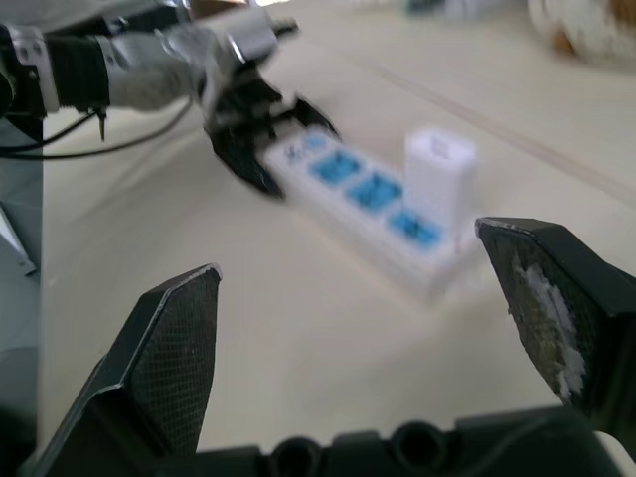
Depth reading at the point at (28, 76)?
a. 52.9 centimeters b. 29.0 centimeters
b
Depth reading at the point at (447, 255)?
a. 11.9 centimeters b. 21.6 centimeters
b
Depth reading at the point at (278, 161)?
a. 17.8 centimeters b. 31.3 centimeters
b
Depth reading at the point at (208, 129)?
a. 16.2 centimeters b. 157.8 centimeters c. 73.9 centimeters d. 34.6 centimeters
d
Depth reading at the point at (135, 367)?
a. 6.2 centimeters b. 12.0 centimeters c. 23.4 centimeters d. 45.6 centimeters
a
